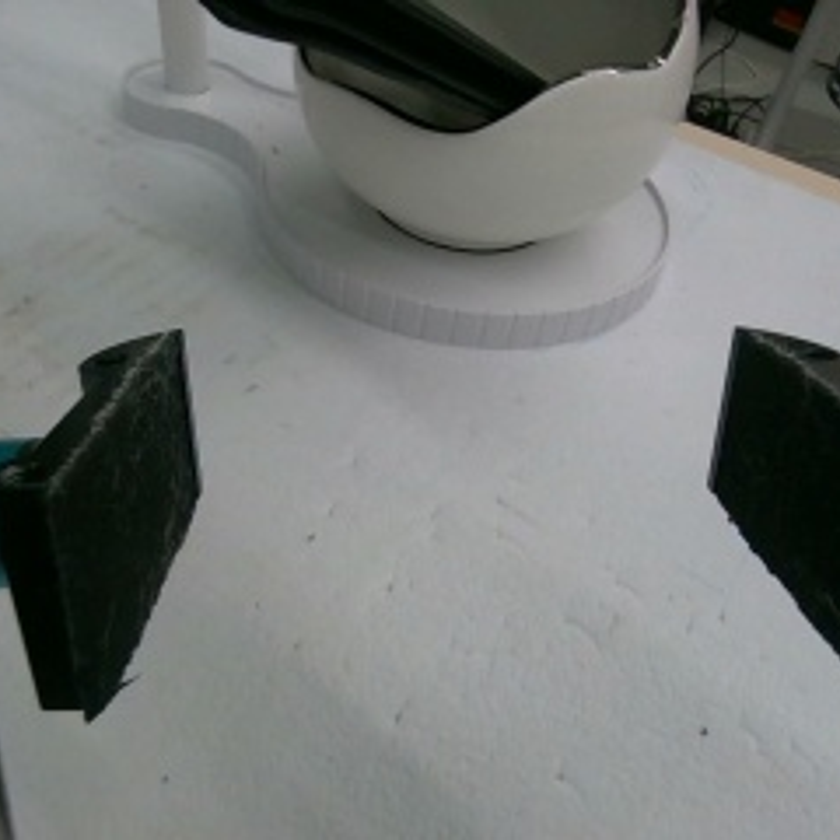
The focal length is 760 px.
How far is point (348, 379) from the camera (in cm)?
24.4
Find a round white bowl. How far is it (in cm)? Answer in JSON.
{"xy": [495, 187], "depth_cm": 22.9}
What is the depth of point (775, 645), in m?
0.194
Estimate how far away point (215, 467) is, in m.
0.214
